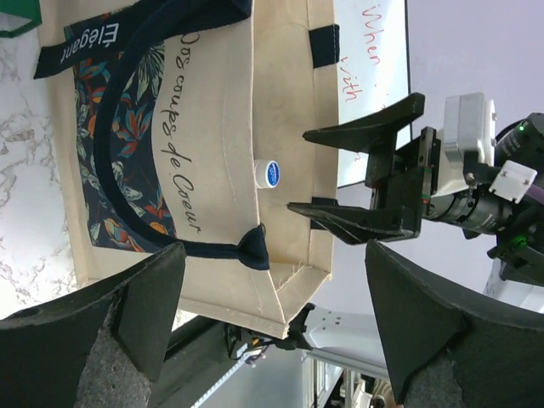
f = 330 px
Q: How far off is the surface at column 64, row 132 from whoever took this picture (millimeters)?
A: 353
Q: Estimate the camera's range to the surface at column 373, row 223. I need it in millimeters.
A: 285
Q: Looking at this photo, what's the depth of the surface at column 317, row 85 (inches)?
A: 14.6
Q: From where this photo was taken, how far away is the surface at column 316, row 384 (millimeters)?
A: 1127
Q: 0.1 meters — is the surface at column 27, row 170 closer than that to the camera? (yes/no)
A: No
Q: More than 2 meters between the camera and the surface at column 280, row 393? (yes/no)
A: No
